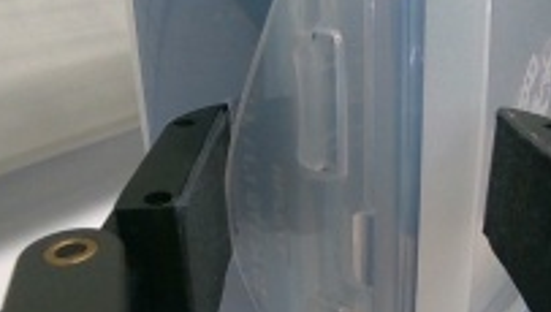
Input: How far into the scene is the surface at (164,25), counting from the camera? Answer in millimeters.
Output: It's roughly 134 millimeters from the lens.
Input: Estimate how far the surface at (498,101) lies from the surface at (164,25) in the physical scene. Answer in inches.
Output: Close to 3.3 inches.
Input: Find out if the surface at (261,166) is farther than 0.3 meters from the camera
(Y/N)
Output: N
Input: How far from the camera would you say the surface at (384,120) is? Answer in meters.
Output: Around 0.098 meters.
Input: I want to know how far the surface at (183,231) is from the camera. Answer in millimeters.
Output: I'd say 80 millimeters.
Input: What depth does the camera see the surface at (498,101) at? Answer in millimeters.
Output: It's roughly 145 millimeters from the lens.
